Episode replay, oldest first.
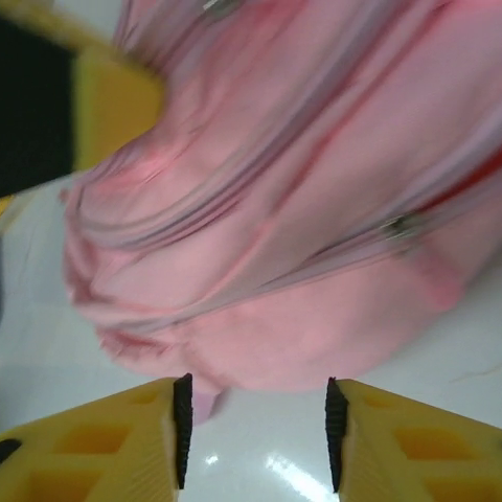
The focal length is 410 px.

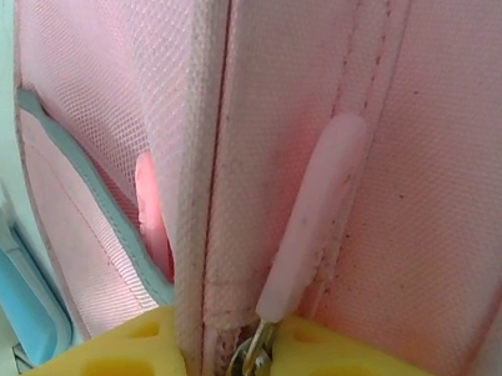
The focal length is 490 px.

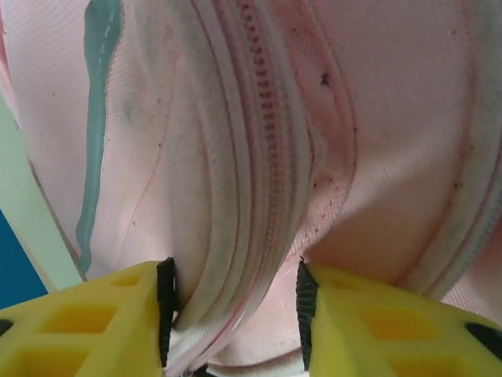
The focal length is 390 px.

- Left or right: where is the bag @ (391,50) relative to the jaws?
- right
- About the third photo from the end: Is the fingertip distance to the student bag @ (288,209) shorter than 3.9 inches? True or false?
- true
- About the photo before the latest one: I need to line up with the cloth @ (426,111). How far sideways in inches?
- right by 1.4 inches
